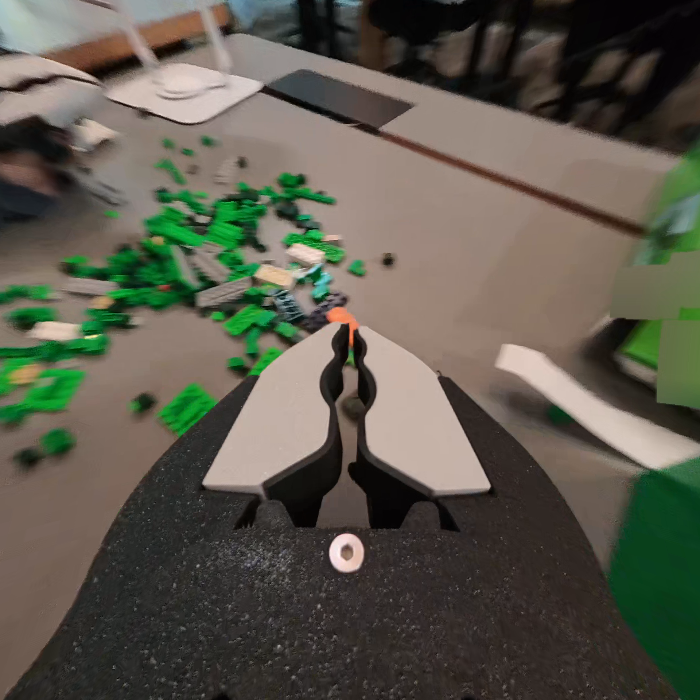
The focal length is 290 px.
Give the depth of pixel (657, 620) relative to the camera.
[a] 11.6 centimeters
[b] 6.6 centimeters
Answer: [a] 11.6 centimeters
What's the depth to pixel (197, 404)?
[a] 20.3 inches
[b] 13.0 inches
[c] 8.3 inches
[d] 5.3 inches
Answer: [c] 8.3 inches
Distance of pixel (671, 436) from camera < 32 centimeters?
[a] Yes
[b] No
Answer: [a] Yes
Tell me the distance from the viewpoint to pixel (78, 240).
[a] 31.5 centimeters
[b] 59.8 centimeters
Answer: [a] 31.5 centimeters
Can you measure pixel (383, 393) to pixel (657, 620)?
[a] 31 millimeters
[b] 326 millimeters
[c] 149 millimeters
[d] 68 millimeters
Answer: [c] 149 millimeters
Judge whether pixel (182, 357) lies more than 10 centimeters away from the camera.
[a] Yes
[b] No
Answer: [a] Yes
